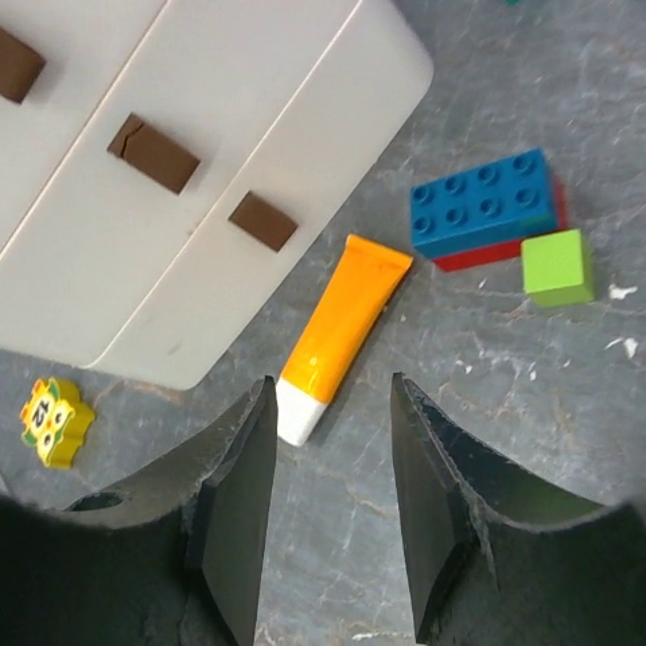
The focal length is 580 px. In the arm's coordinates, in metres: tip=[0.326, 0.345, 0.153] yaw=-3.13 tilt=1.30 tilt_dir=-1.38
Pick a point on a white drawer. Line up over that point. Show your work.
White drawer: pixel (229, 53)
Spot straight below the gripper: (508, 456)
Offset right in the picture ~ -0.077 m
Offset up in the picture ~ 0.178 m
Picture right, in the arm's axes = (cos(yaw), sin(yaw)) = (cos(-3.13), sin(-3.13)) = (-1.000, -0.012)
Picture up, in the arm's axes = (-sin(yaw), cos(yaw)) = (0.012, -1.000)
Move = offset right * picture right + offset up * picture up = -0.077 * (-1.000, -0.012) + 0.178 * (0.012, -1.000) = (0.079, -0.177) m
Goal = tip + move = (0.326, 0.345) + (0.079, -0.177) = (0.405, 0.168) m
Distance to move = sqrt(0.079**2 + (-0.177)**2) = 0.194 m
Already lined up (within 0.02 m)? 0.194 >= 0.02, so no
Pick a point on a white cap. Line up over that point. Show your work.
White cap: pixel (300, 409)
Spot straight below the gripper: (508, 456)
Offset right in the picture ~ -0.105 m
Offset up in the picture ~ 0.030 m
Picture right, in the arm's axes = (cos(yaw), sin(yaw)) = (cos(-3.13), sin(-3.13)) = (-1.000, -0.012)
Picture up, in the arm's axes = (-sin(yaw), cos(yaw)) = (0.012, -1.000)
Move = offset right * picture right + offset up * picture up = -0.105 * (-1.000, -0.012) + 0.030 * (0.012, -1.000) = (0.105, -0.029) m
Goal = tip + move = (0.326, 0.345) + (0.105, -0.029) = (0.431, 0.316) m
Distance to move = sqrt(0.105**2 + (-0.029)**2) = 0.109 m
Already lined up (within 0.02 m)? 0.109 >= 0.02, so no
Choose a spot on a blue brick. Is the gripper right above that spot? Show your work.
Blue brick: pixel (482, 207)
Spot straight below the gripper: (508, 456)
Offset right in the picture ~ 0.012 m (measured parallel to the ground, though from here the point appears left of the landing spot)
Offset up in the picture ~ 0.102 m
Picture right, in the arm's axes = (cos(yaw), sin(yaw)) = (cos(-3.13), sin(-3.13)) = (-1.000, -0.012)
Picture up, in the arm's axes = (-sin(yaw), cos(yaw)) = (0.012, -1.000)
Move = offset right * picture right + offset up * picture up = 0.012 * (-1.000, -0.012) + 0.102 * (0.012, -1.000) = (-0.011, -0.102) m
Goal = tip + move = (0.326, 0.345) + (-0.011, -0.102) = (0.315, 0.243) m
Distance to move = sqrt((-0.011)**2 + (-0.102)**2) = 0.103 m
Lined up (within 0.02 m)? 0.103 >= 0.02, so no
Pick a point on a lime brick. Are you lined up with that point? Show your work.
Lime brick: pixel (553, 255)
Spot straight below the gripper: (508, 456)
Offset right in the picture ~ 0.036 m
Offset up in the picture ~ 0.079 m
Picture right, in the arm's axes = (cos(yaw), sin(yaw)) = (cos(-3.13), sin(-3.13)) = (-1.000, -0.012)
Picture up, in the arm's axes = (-sin(yaw), cos(yaw)) = (0.012, -1.000)
Move = offset right * picture right + offset up * picture up = 0.036 * (-1.000, -0.012) + 0.079 * (0.012, -1.000) = (-0.035, -0.079) m
Goal = tip + move = (0.326, 0.345) + (-0.035, -0.079) = (0.291, 0.266) m
Distance to move = sqrt((-0.035)**2 + (-0.079)**2) = 0.086 m
Lined up (within 0.02 m)? 0.086 >= 0.02, so no
